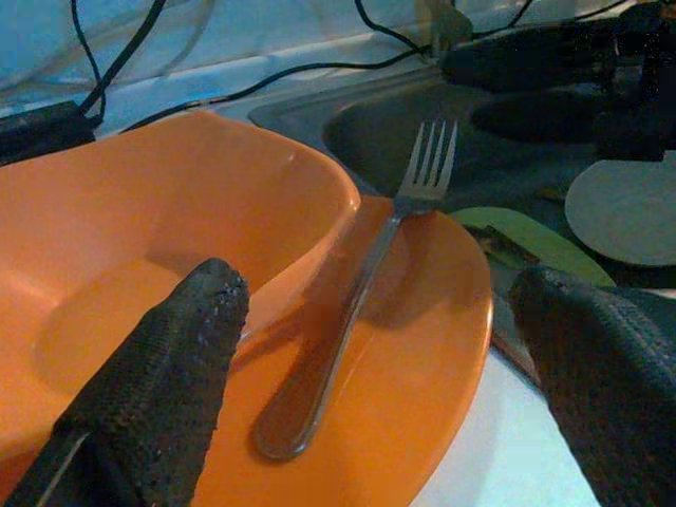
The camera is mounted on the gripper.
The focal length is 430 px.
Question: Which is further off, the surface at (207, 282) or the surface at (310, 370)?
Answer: the surface at (310, 370)

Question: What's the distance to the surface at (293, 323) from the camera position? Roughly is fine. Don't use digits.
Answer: nineteen centimetres

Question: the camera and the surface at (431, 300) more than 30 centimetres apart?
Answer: nope

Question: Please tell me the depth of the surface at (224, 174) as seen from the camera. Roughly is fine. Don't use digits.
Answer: twenty-two centimetres

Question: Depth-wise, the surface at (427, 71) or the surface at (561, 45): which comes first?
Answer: the surface at (561, 45)

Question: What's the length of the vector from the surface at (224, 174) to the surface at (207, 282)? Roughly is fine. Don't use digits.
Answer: fifteen centimetres

